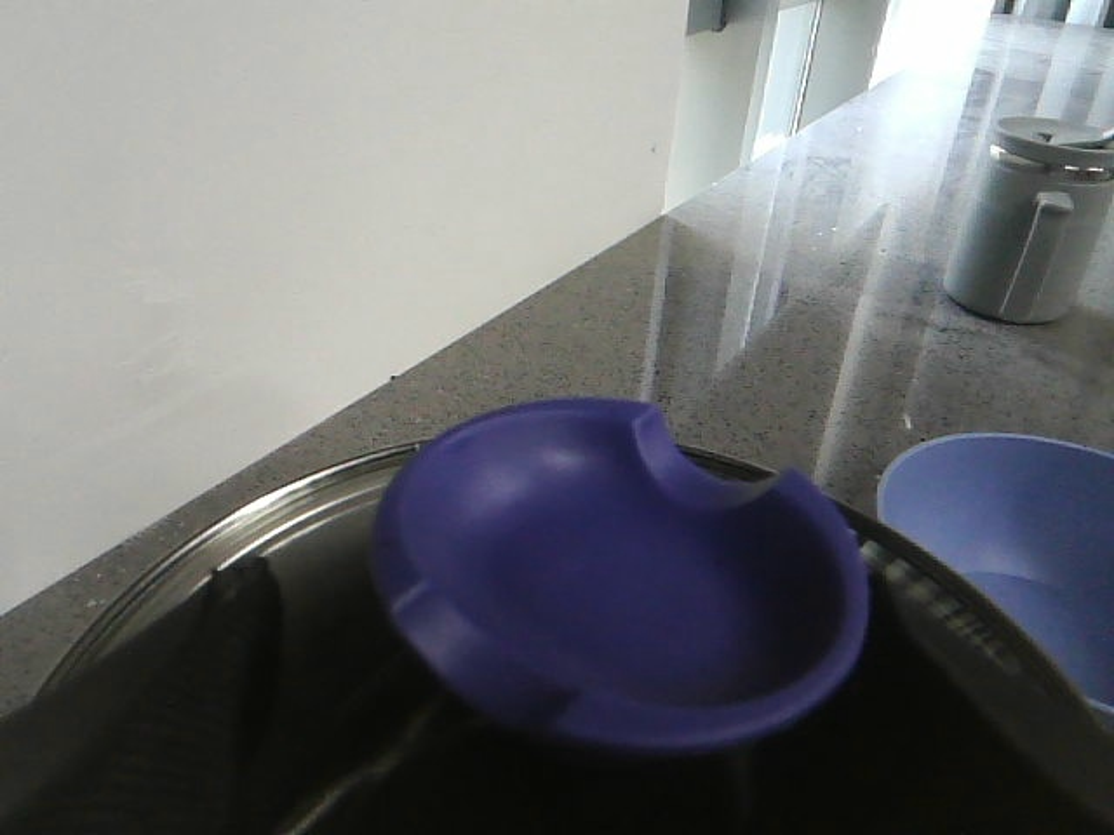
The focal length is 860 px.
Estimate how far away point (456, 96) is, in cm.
44.7
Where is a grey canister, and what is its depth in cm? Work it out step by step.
Pixel: (1034, 218)
Endpoints: (1000, 318), (1067, 124)
Size in pixels = √((1067 - 1000)² + (318 - 124)²) = 205 px
True size ≈ 13.5 cm
Distance = focal length · true size / size in pixels = 860 · 13.5 / 205 = 56.6 cm
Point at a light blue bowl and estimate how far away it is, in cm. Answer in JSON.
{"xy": [1012, 508], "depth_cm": 36.5}
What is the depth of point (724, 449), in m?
0.45
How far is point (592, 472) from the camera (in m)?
0.12
